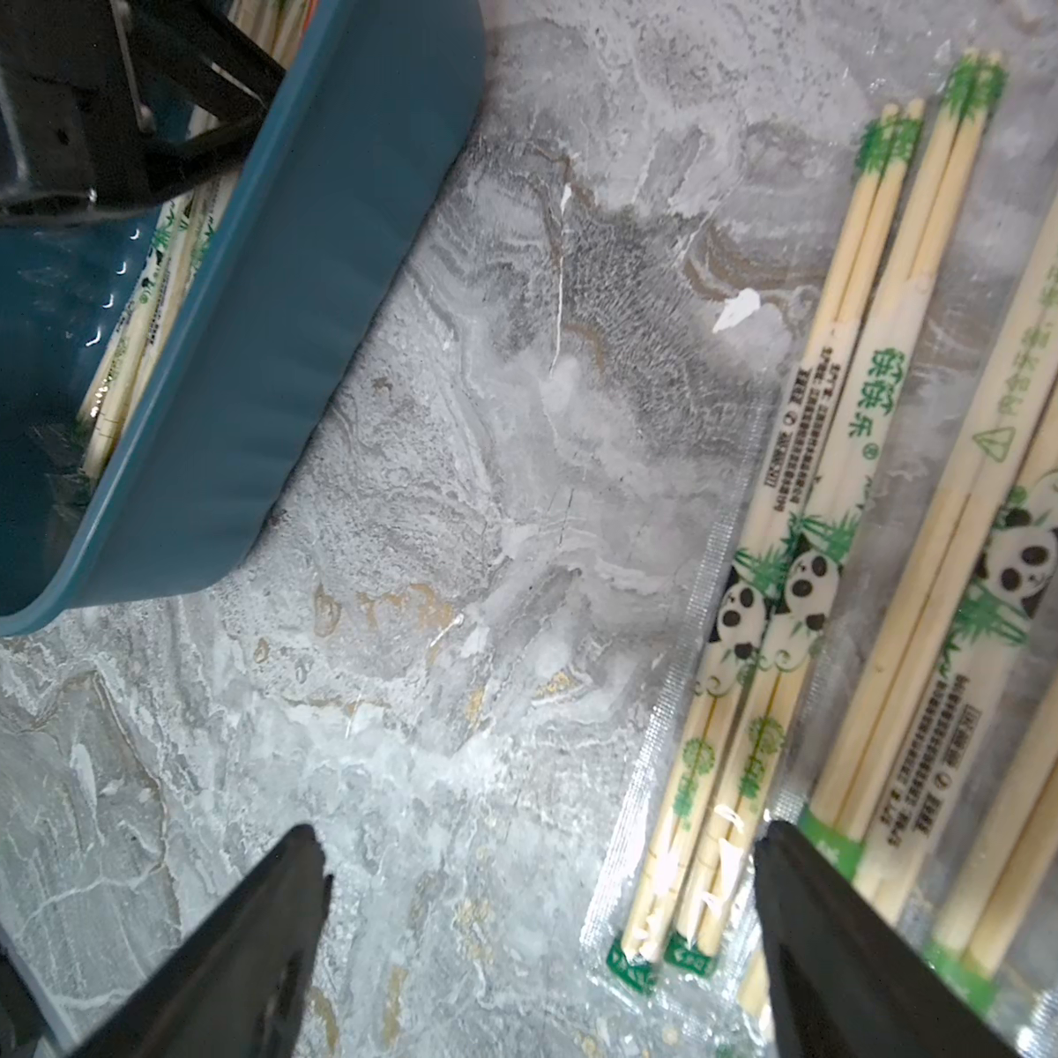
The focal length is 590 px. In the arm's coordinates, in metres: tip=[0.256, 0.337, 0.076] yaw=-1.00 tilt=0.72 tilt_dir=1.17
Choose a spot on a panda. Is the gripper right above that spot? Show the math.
Panda: at (1023, 548)
Going straight down, the gripper lands at: (657, 763)
Offset right in the picture ≈ 0.077 m
Offset up in the picture ≈ 0.048 m
Picture right, in the arm's axes = (cos(yaw), sin(yaw)) = (cos(-1.00), sin(-1.00)) = (0.540, -0.841)
Picture up, in the arm's axes = (-sin(yaw), cos(yaw)) = (0.841, 0.540)
Move = offset right × picture right + offset up × picture up = 0.077 × (0.540, -0.841) + 0.048 × (0.841, 0.540) = (0.082, -0.039) m
Goal = tip + move = (0.256, 0.337) + (0.082, -0.039) = (0.338, 0.298) m
Length of the move = √(0.082² + (-0.039)²) = 0.091 m
Lined up (within 0.02 m)? 0.091 ≥ 0.02, so no
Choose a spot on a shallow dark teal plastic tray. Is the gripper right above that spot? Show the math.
Shallow dark teal plastic tray: at (6, 302)
Going straight down, the gripper lands at: (657, 763)
Offset right in the picture ≈ -0.256 m
Offset up in the picture ≈ 0.147 m
Picture right, in the arm's axes = (cos(yaw), sin(yaw)) = (cos(-1.00), sin(-1.00)) = (0.540, -0.841)
Picture up, in the arm's axes = (-sin(yaw), cos(yaw)) = (0.841, 0.540)
Move = offset right × picture right + offset up × picture up = -0.256 × (0.540, -0.841) + 0.147 × (0.841, 0.540) = (-0.015, 0.295) m
Goal = tip + move = (0.256, 0.337) + (-0.015, 0.295) = (0.241, 0.632) m
Length of the move = √((-0.015)² + 0.295²) = 0.295 m
Lined up (within 0.02 m)? 0.295 ≥ 0.02, so no
